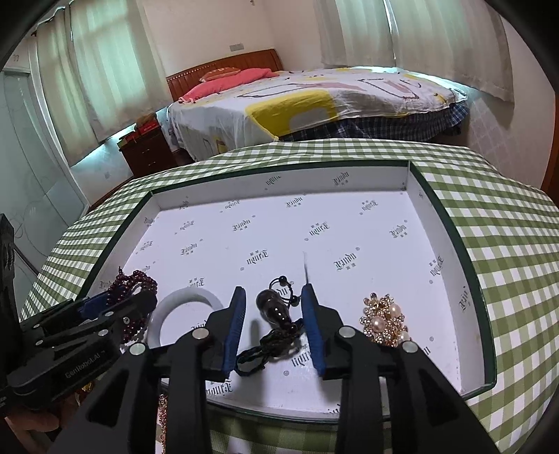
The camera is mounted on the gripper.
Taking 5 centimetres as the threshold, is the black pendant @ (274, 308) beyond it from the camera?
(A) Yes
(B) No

(A)

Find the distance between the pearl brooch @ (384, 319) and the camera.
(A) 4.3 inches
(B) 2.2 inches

(A)

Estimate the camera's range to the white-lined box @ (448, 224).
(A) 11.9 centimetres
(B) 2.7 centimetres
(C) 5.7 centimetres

(A)

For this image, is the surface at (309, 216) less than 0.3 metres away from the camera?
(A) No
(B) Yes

(B)

